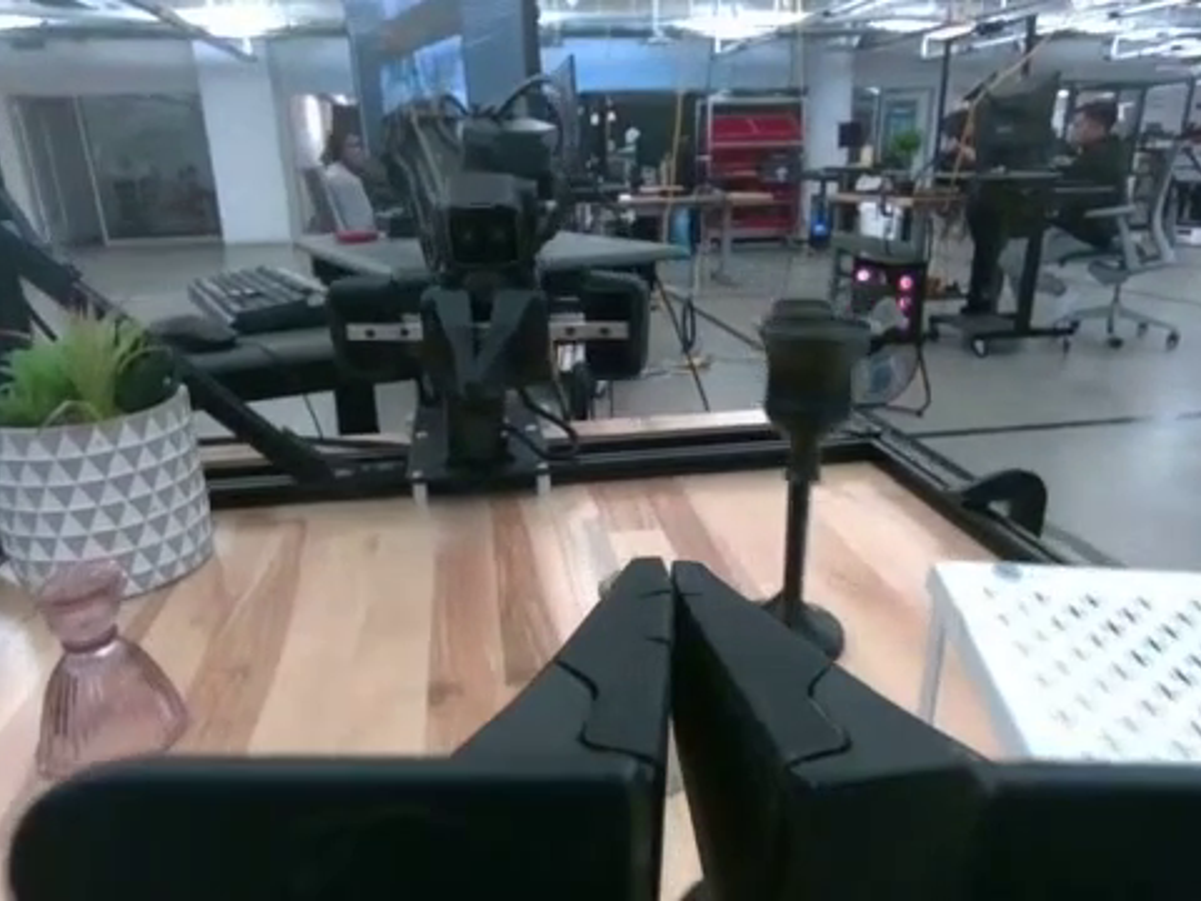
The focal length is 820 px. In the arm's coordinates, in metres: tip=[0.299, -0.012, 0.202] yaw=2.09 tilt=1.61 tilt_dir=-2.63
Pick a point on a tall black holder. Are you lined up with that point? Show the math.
Tall black holder: at (816, 341)
Spot straight below the gripper: below the image
Offset right in the image ≈ 0.048 m
Offset up in the image ≈ 0.108 m
Image right, in the arm's axes = (cos(yaw), sin(yaw)) = (cos(2.09), sin(2.09)) = (-0.496, 0.868)
Image up, in the arm's axes = (-sin(yaw), cos(yaw)) = (-0.868, -0.496)
Move = offset right * image right + offset up * image up = 0.048 * (-0.496, 0.868) + 0.108 * (-0.868, -0.496) = (-0.118, -0.012) m
Goal = tip + move = (0.299, -0.012) + (-0.118, -0.012) = (0.181, -0.024) m
Distance to move = sqrt((-0.118)^2 + (-0.012)^2) = 0.119 m
Lined up (within 0.02 m)? 0.119 >= 0.02, so no
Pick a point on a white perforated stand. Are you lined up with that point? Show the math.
White perforated stand: at (1137, 666)
Spot straight below the gripper: below the image
Offset right in the image ≈ 0.145 m
Offset up in the image ≈ 0.102 m
Image right, in the arm's axes = (cos(yaw), sin(yaw)) = (cos(2.09), sin(2.09)) = (-0.496, 0.868)
Image up, in the arm's axes = (-sin(yaw), cos(yaw)) = (-0.868, -0.496)
Move = offset right * image right + offset up * image up = 0.145 * (-0.496, 0.868) + 0.102 * (-0.868, -0.496) = (-0.160, 0.075) m
Goal = tip + move = (0.299, -0.012) + (-0.160, 0.075) = (0.139, 0.063) m
Distance to move = sqrt((-0.160)^2 + 0.075^2) = 0.177 m
Lined up (within 0.02 m)? 0.177 >= 0.02, so no
